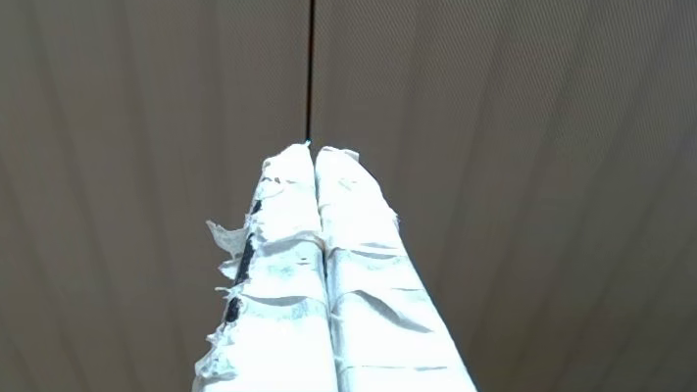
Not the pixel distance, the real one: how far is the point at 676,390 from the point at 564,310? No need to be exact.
Approximately 21 centimetres
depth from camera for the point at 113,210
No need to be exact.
Approximately 41 centimetres
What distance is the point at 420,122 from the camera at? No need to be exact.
Approximately 40 centimetres
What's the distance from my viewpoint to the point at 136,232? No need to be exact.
Approximately 42 centimetres
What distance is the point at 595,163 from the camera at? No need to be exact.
Approximately 44 centimetres
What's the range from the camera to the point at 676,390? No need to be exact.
Approximately 67 centimetres
